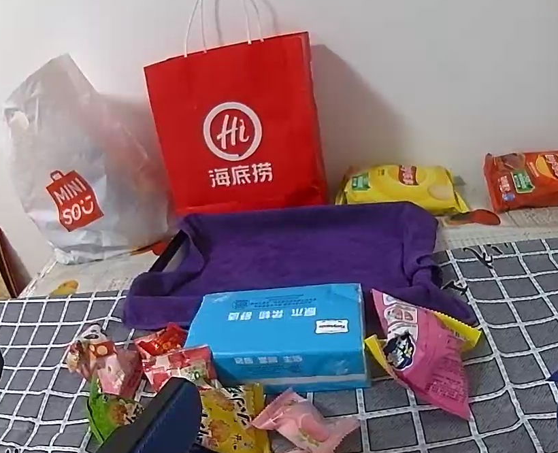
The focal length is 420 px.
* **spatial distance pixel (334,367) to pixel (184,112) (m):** 0.413
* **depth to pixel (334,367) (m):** 0.322
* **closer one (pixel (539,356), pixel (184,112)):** pixel (539,356)
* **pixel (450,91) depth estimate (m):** 0.606
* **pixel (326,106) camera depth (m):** 0.649
